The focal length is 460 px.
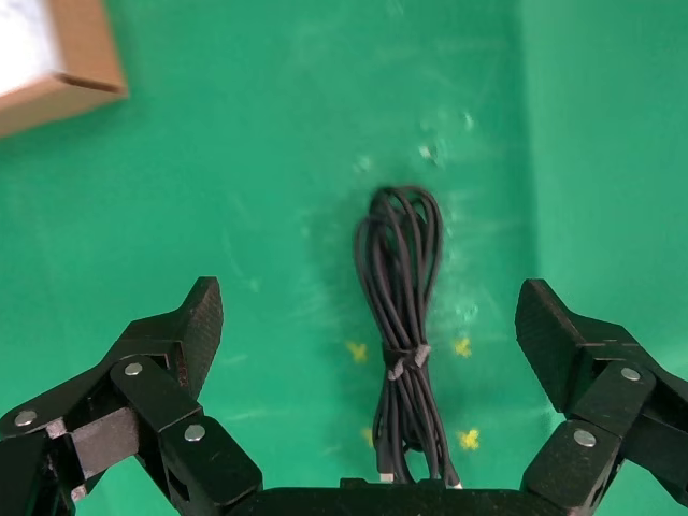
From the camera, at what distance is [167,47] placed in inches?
9.64

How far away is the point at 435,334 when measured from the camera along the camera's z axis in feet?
0.826

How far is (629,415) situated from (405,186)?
156mm

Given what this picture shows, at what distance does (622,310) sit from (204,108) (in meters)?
0.243

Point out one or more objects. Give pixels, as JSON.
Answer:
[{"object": "looped black data cable", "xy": [404, 312]}]

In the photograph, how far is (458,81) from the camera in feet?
0.728

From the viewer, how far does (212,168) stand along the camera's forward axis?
0.825 feet

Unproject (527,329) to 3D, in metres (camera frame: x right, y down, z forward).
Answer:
(0.060, 0.024, 0.153)

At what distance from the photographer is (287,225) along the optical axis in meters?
0.250

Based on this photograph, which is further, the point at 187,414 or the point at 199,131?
the point at 199,131

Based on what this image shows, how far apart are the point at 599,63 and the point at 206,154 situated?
0.655 feet

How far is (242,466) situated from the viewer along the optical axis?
0.258ft

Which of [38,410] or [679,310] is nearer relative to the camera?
[38,410]

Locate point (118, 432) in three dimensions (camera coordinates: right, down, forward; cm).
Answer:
(-5.0, 3.9, 10.3)

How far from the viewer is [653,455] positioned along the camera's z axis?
10.5cm

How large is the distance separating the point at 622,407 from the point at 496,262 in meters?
0.148

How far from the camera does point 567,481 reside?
7.6 centimetres
